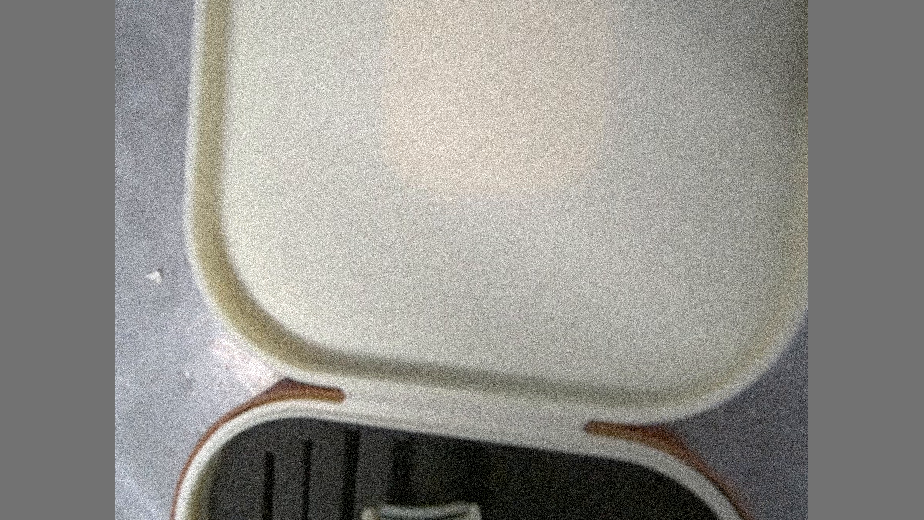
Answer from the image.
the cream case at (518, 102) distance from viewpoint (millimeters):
102
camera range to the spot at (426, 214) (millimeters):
104
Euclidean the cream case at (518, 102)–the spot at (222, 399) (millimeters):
83
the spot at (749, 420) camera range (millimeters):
105
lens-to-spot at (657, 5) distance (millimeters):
101
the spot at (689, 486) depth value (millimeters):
104
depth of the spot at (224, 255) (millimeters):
105
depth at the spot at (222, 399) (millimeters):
107
